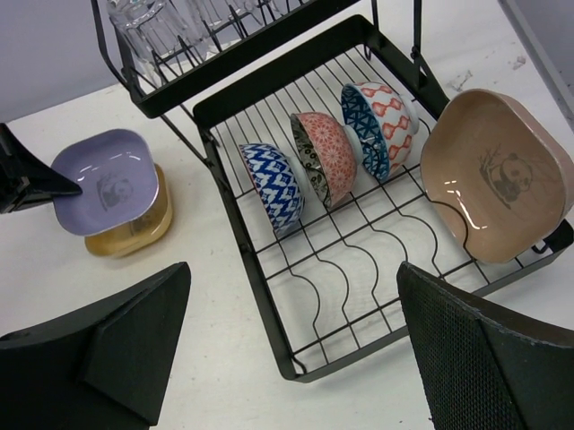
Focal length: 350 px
1. What's the distance from my viewpoint to the black dish rack at pixel [242, 242]?
A. 85.9 cm
B. 182.5 cm
C. 40.4 cm
D. 19.0 cm
C
2. The tan plate at pixel [493, 179] is how far from the camera?
A. 16.3 cm
B. 23.4 cm
C. 11.3 cm
D. 33.7 cm
D
3. Please give distance of the black dish rack at pixel [242, 242] from the tan plate at pixel [493, 179].
A. 26.8 cm
B. 49.9 cm
A
4. Depth to the point at [341, 55], please.
A. 112.9 cm
B. 55.1 cm
B
